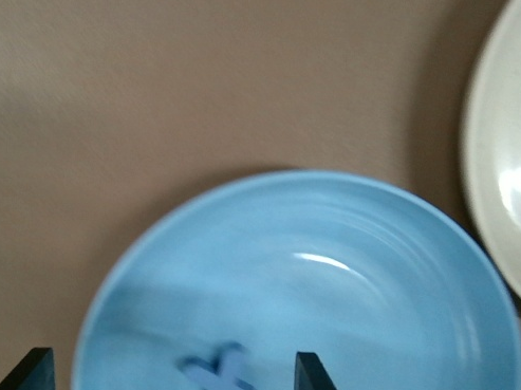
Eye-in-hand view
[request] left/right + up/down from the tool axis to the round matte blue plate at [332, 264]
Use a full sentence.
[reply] Depth aside, aligning with the round matte blue plate needs a move of 7.2cm to the right and 3.7cm up.
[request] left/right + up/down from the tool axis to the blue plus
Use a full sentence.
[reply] Depth aside, aligning with the blue plus needs a move of 2.0cm to the right and 2.0cm down.
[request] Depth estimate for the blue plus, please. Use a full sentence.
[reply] From the look of it, the blue plus is 19.6cm from the camera.
